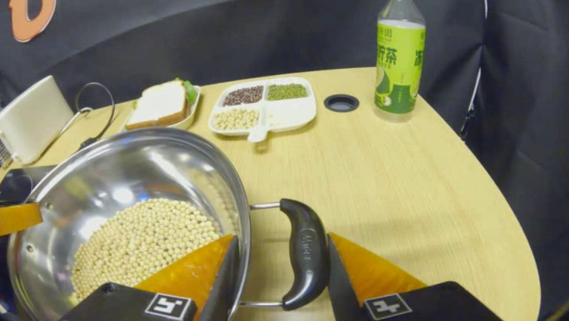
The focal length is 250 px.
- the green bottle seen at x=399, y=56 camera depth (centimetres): 24
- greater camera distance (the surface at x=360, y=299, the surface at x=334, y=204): surface at x=334, y=204
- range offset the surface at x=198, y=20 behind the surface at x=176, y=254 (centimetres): 30
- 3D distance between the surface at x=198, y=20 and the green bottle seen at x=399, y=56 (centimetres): 50
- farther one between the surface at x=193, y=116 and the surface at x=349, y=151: surface at x=193, y=116
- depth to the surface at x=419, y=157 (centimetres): 25
